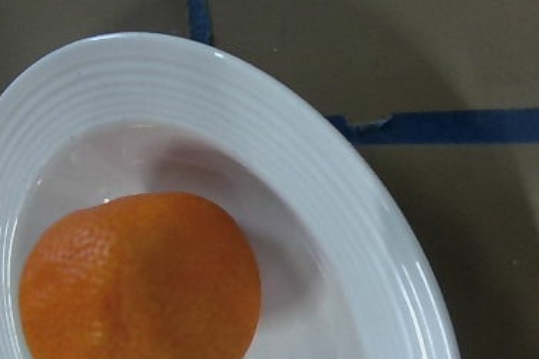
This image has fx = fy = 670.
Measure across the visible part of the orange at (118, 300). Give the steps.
True span ≈ 7.6 cm
Edges: (19, 300), (260, 300)
Span in pixels = 260 − 19 = 241 px
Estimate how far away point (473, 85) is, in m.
0.195
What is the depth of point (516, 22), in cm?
18.5
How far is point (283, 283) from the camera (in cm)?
23.7
